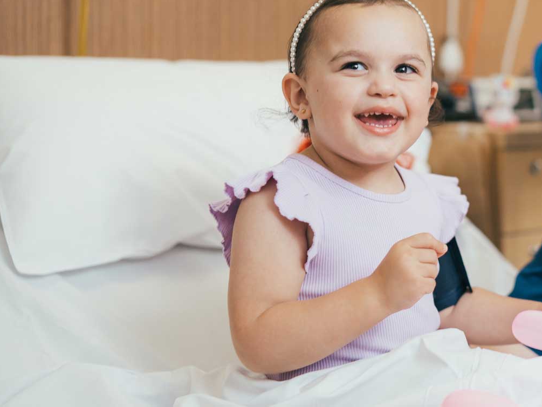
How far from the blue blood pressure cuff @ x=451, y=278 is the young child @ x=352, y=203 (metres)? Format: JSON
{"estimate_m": 0.16}
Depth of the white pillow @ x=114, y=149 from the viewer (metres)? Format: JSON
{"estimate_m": 1.37}
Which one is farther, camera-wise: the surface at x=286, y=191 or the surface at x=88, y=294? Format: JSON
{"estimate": "surface at x=88, y=294"}
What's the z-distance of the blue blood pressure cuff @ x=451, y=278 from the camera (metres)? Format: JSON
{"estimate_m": 1.16}
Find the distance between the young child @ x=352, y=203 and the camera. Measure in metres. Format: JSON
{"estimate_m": 1.07}
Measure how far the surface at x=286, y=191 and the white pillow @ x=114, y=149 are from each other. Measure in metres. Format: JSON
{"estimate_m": 0.43}
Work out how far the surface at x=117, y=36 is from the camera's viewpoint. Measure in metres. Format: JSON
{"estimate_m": 1.78}
